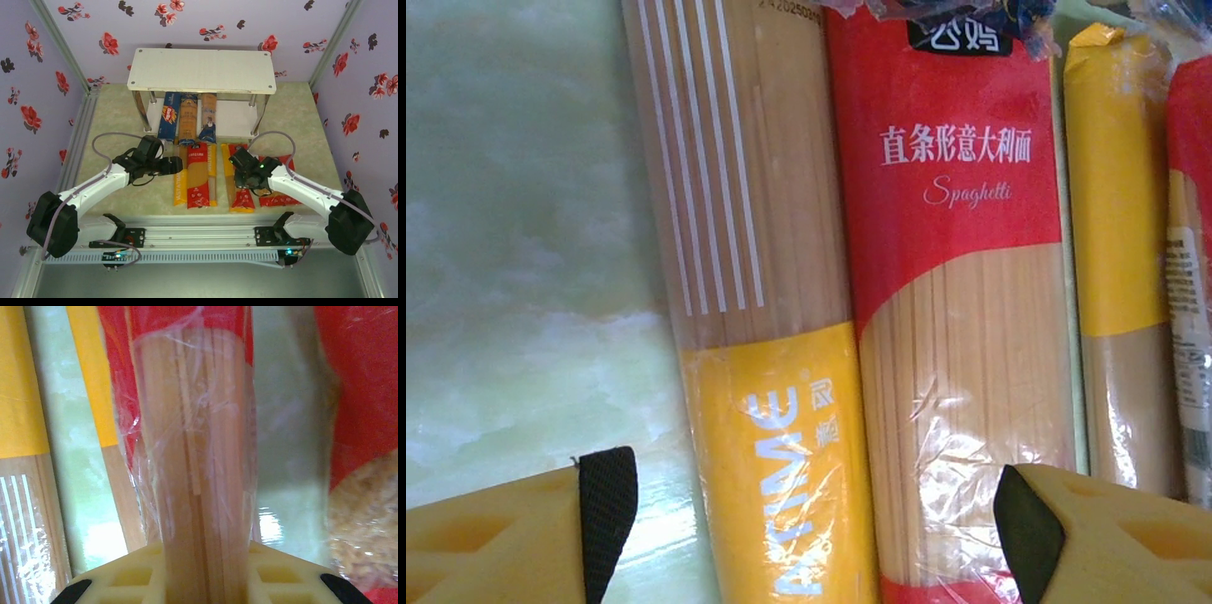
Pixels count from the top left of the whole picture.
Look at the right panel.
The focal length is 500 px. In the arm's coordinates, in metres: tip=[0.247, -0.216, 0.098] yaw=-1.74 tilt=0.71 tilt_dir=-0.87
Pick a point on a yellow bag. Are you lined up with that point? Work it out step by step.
Yellow bag: at (772, 416)
Where the gripper would land if lowered vertically: (715, 401)
Offset right in the picture ~ 0.016 m
Offset up in the picture ~ -0.004 m
Picture right, in the arm's axes = (cos(yaw), sin(yaw)) = (cos(-1.74), sin(-1.74)) = (-0.168, -0.986)
Picture up, in the arm's axes = (-sin(yaw), cos(yaw)) = (0.986, -0.168)
Move = offset right * picture right + offset up * picture up = 0.016 * (-0.168, -0.986) + (-0.004) * (0.986, -0.168) = (-0.007, -0.015) m
New position = tip + move = (0.247, -0.216) + (-0.007, -0.015) = (0.240, -0.231) m
Distance to move = sqrt((-0.007)**2 + (-0.015)**2) = 0.017 m
Lined up (within 0.02 m)? 0.017 < 0.02, so yes
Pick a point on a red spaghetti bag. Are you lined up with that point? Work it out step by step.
Red spaghetti bag: at (960, 289)
Where the gripper would land if lowered vertically: (715, 401)
Offset right in the picture ~ 0.075 m
Offset up in the picture ~ 0.036 m
Picture right, in the arm's axes = (cos(yaw), sin(yaw)) = (cos(-1.74), sin(-1.74)) = (-0.168, -0.986)
Picture up, in the arm's axes = (-sin(yaw), cos(yaw)) = (0.986, -0.168)
Move = offset right * picture right + offset up * picture up = 0.075 * (-0.168, -0.986) + 0.036 * (0.986, -0.168) = (0.023, -0.080) m
New position = tip + move = (0.247, -0.216) + (0.023, -0.080) = (0.270, -0.296) m
Distance to move = sqrt(0.023**2 + (-0.080)**2) = 0.083 m
Lined up (within 0.02 m)? 0.083 >= 0.02, so no
